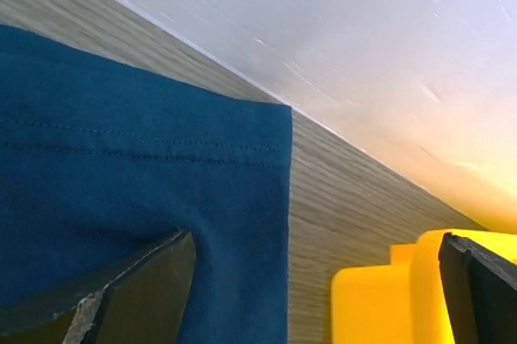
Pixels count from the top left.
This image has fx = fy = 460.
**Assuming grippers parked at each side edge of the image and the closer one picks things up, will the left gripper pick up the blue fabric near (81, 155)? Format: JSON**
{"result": "yes"}

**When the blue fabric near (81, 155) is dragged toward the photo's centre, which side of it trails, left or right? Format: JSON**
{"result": "left"}

